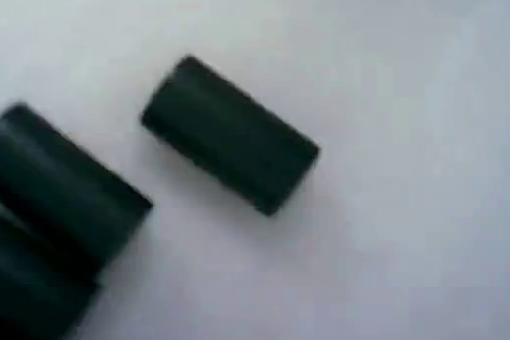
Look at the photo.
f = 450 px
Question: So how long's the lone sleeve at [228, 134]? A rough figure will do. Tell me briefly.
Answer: It measures roughly 7 centimeters.

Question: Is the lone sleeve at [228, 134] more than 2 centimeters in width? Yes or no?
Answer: yes

